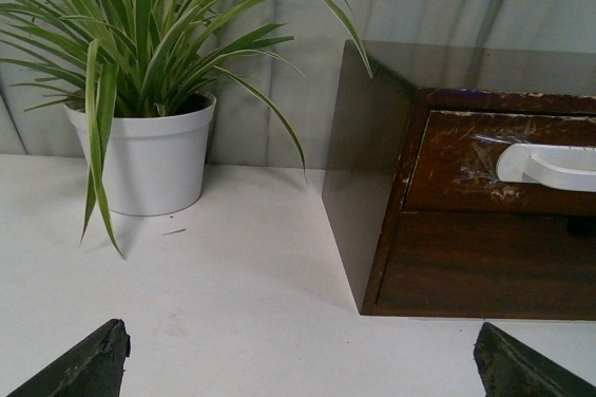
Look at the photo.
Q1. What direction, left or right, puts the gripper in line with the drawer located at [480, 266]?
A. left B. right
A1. B. right

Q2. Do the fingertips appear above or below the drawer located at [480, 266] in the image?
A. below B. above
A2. A. below

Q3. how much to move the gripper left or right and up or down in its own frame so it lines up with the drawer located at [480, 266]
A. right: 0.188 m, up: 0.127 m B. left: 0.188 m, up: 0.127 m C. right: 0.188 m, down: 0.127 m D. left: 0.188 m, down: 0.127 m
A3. C. right: 0.188 m, down: 0.127 m

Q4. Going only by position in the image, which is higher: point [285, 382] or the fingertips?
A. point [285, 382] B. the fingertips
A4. B. the fingertips

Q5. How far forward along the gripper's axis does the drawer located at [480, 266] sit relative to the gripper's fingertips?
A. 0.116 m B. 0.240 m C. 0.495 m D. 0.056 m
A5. B. 0.240 m

